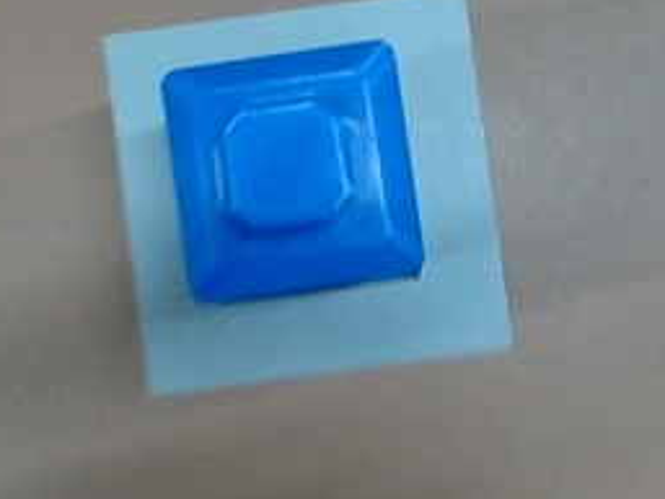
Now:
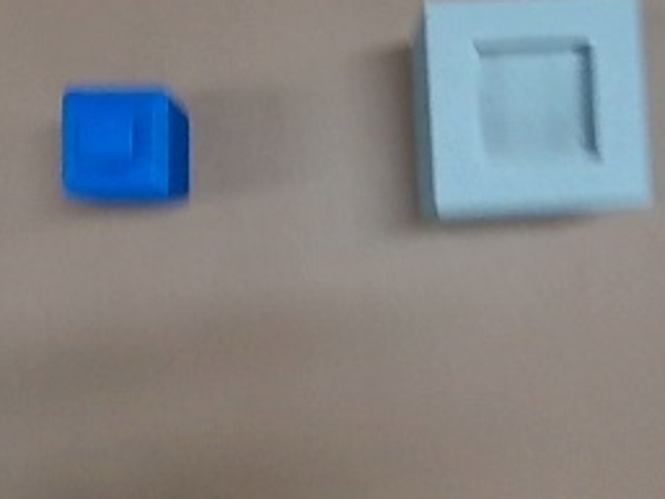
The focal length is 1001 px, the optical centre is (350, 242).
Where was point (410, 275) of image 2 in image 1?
[184, 431]
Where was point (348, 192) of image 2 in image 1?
[81, 315]
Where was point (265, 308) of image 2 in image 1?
out of view
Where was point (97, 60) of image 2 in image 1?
out of view
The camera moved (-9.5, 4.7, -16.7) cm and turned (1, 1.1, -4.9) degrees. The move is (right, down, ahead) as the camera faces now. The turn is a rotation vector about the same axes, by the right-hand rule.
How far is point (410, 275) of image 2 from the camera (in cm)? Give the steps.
Match in image 1: (184, 431)
Lens distortion: small
Corrected for the turn = (184, 431) rotated by (-1, -1.1, 4.9) degrees = (147, 434)
Parallax in x = 147 − 410 = -263 px
Pixels from centre = 147 − 350 = -203 px
Depth = (focal length × move right − pixels from centre × move ahead) / parallax = (1001 × (-9.5) − (-203) × (-16.7)) / (-263) = (-9509.5 − 3390.1) / (-263) = -12899.6 / (-263) = 49.0 cm
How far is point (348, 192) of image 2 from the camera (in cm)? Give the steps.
Match in image 1: (81, 315)
Lens distortion: small
Corrected for the turn = (81, 315) rotated by (-1, -1.1, 4.9) degrees = (54, 309)
Parallax in x = 54 − 348 = -294 px
Pixels from centre = 54 − 350 = -296 px
Depth = (focal length × move right − pixels from centre × move ahead) / parallax = (1001 × (-9.5) − (-296) × (-16.7)) / (-294) = (-9509.5 − 4943.2) / (-294) = -14452.7 / (-294) = 49.2 cm
